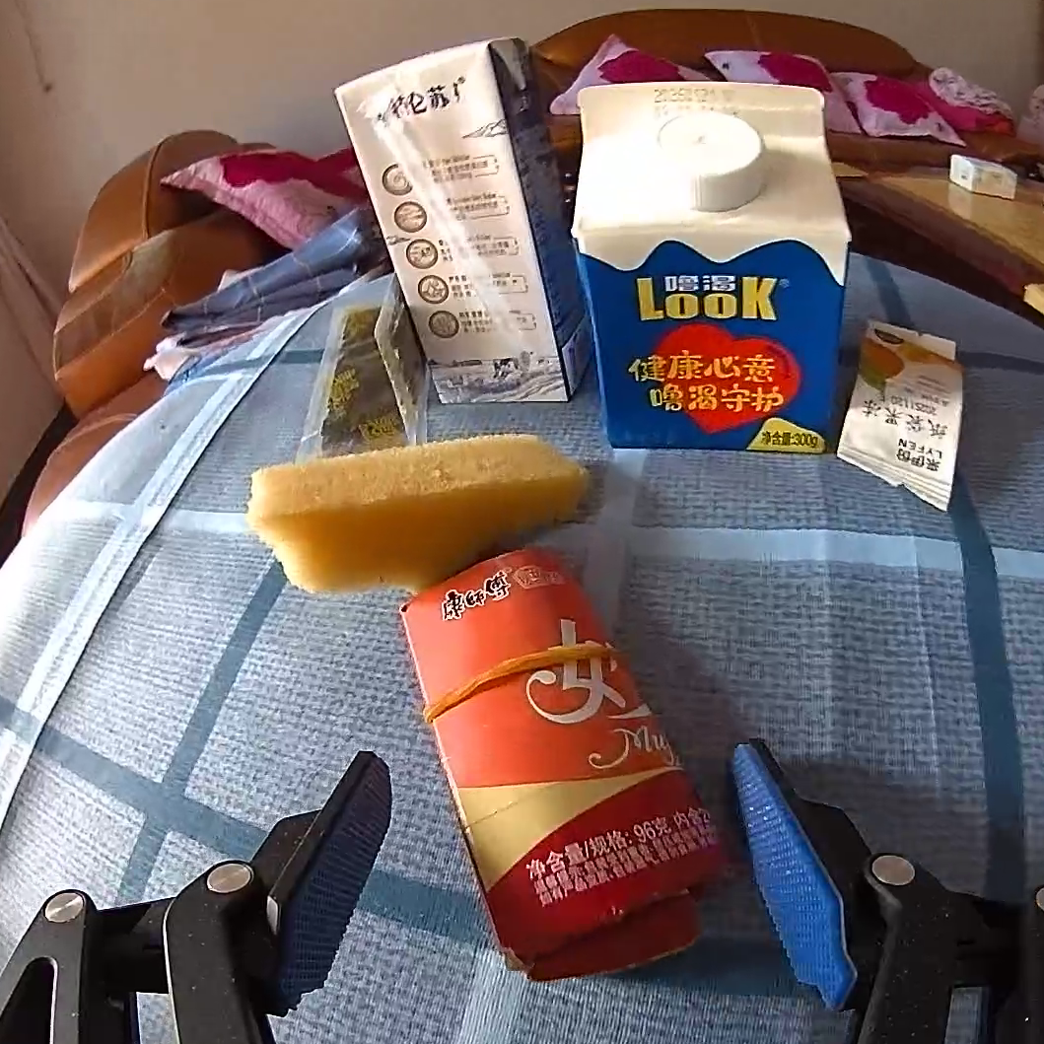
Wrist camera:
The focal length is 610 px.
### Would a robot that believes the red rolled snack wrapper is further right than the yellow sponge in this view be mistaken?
no

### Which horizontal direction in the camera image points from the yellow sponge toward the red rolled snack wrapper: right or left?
right

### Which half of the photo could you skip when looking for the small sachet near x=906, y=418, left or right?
left

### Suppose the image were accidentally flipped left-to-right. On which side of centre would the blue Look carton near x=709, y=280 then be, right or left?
left

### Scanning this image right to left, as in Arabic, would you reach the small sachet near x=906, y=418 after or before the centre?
before

